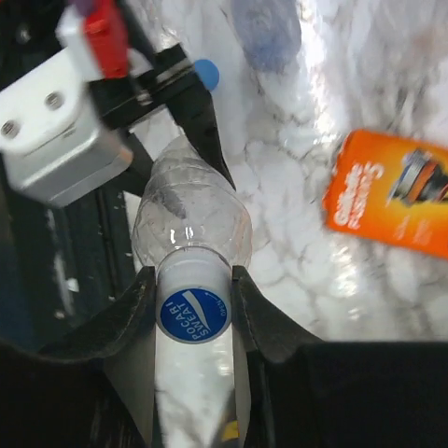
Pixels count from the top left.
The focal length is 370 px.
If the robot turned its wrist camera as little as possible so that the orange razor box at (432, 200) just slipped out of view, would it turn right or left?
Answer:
left
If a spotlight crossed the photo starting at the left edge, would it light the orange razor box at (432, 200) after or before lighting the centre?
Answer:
after
